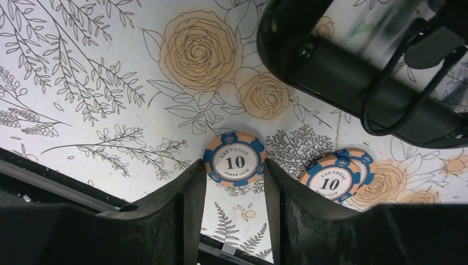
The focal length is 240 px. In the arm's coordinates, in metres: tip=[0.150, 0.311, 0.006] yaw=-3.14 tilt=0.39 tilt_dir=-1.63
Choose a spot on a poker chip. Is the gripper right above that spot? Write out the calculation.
Poker chip: at (234, 157)
Going straight down, the gripper lands at: (234, 164)
Offset right in the picture ≈ 0.000 m
Offset up in the picture ≈ 0.007 m
Picture right, in the arm's axes = (cos(yaw), sin(yaw)) = (cos(-3.14), sin(-3.14)) = (-1.000, -0.002)
Picture up, in the arm's axes = (-sin(yaw), cos(yaw)) = (0.002, -1.000)
Move = offset right × picture right + offset up × picture up = 0.000 × (-1.000, -0.002) + 0.007 × (0.002, -1.000) = (0.000, -0.007) m
New position = tip + move = (0.150, 0.311) + (0.000, -0.007) = (0.150, 0.304) m
Distance to move = √(0.000² + (-0.007)²) = 0.007 m
Lined up (within 0.02 m)? 0.007 < 0.02, so yes
